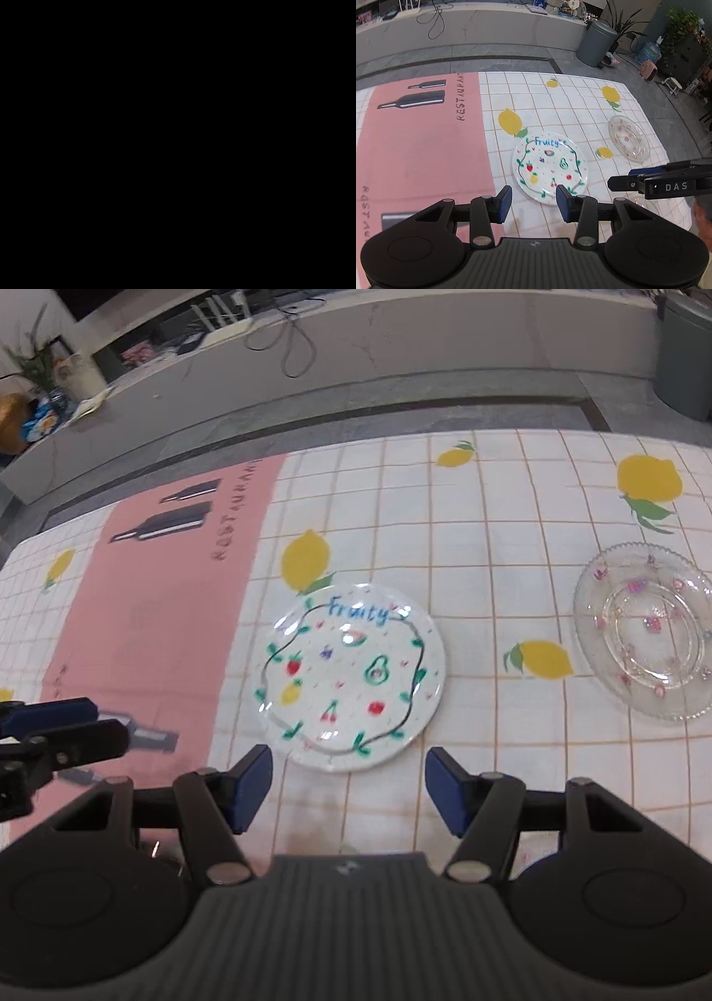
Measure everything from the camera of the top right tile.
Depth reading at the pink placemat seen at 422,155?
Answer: 27.4 centimetres or so.
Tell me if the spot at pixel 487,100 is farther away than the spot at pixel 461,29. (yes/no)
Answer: No
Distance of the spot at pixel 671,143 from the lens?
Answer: 123.8 centimetres or so.
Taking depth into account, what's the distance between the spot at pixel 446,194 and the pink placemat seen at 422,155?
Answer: It comes to 8.9 centimetres.
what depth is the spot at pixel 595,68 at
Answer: It's 147.1 centimetres away.
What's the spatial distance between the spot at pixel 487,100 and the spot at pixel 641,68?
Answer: Around 218.4 centimetres.
